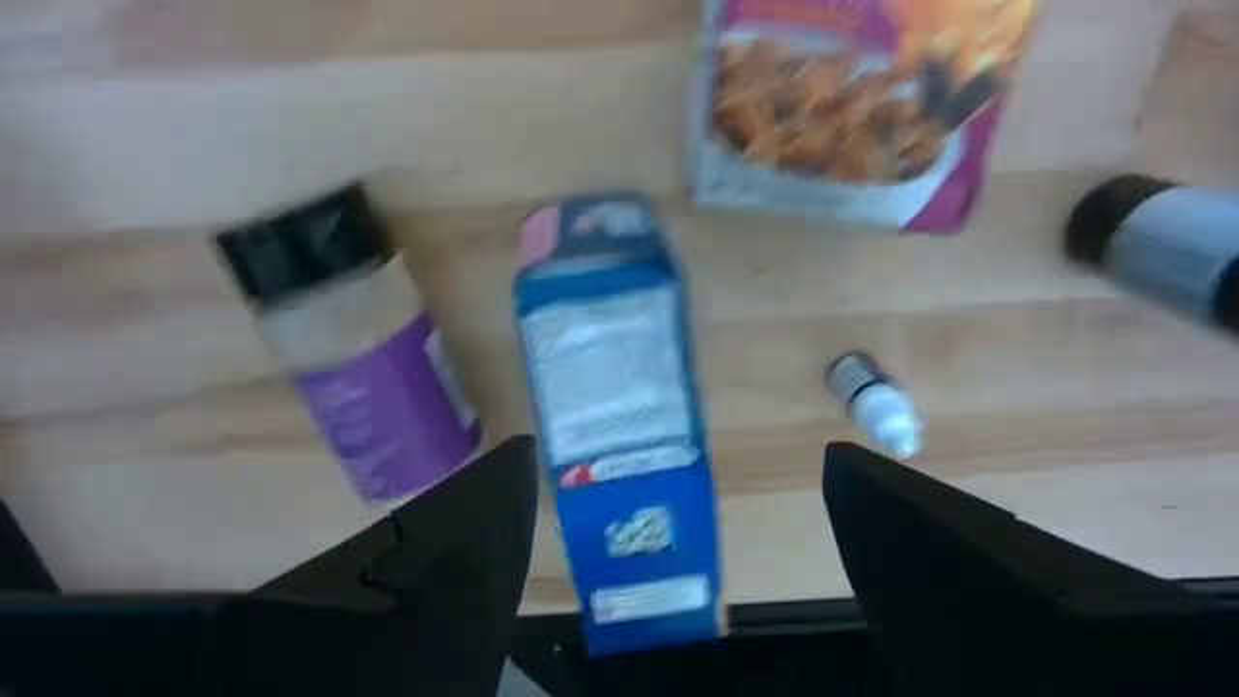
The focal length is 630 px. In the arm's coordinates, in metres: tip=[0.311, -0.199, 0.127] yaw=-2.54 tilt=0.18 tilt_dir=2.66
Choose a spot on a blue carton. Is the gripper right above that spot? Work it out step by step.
Blue carton: at (610, 446)
Spot straight below the gripper: (652, 346)
Offset right in the image ~ -0.010 m
Offset up in the image ~ -0.027 m
Image right, in the arm's axes = (cos(yaw), sin(yaw)) = (cos(-2.54), sin(-2.54)) = (-0.824, -0.566)
Image up, in the arm's axes = (-sin(yaw), cos(yaw)) = (0.566, -0.824)
Move = offset right * image right + offset up * image up = -0.010 * (-0.824, -0.566) + (-0.027) * (0.566, -0.824) = (-0.007, 0.028) m
Goal = tip + move = (0.311, -0.199) + (-0.007, 0.028) = (0.304, -0.171) m
Distance to move = sqrt((-0.007)**2 + 0.028**2) = 0.029 m
Lined up (within 0.02 m)? 0.029 >= 0.02, so no
